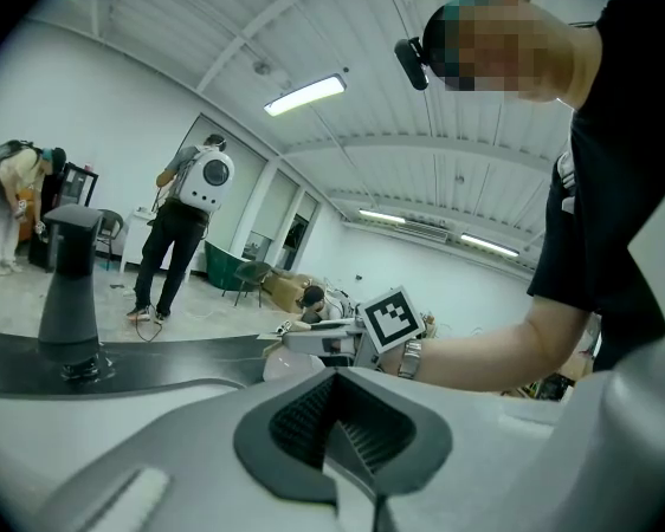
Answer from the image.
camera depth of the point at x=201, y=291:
217 centimeters
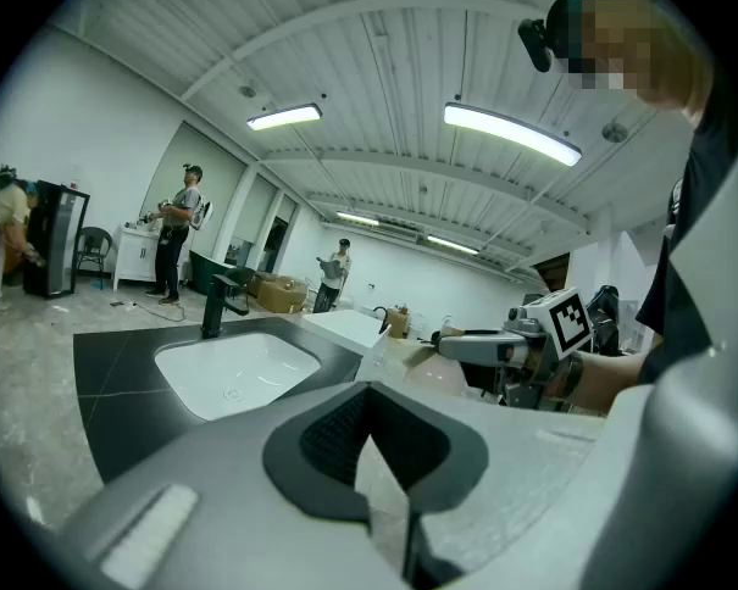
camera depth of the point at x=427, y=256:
477 centimeters
